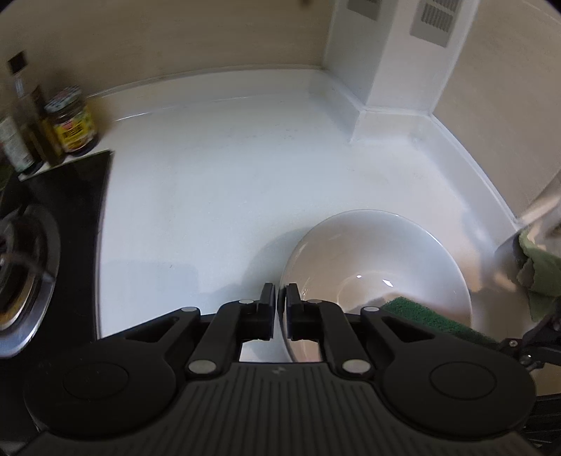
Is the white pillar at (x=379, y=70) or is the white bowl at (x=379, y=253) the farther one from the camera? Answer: white pillar
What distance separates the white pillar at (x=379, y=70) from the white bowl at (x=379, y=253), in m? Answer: 0.25
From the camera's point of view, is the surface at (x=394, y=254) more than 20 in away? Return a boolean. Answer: false
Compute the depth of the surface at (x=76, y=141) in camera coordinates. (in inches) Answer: 11
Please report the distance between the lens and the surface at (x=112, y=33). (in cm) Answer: 23
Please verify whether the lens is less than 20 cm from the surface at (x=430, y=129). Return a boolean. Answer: false
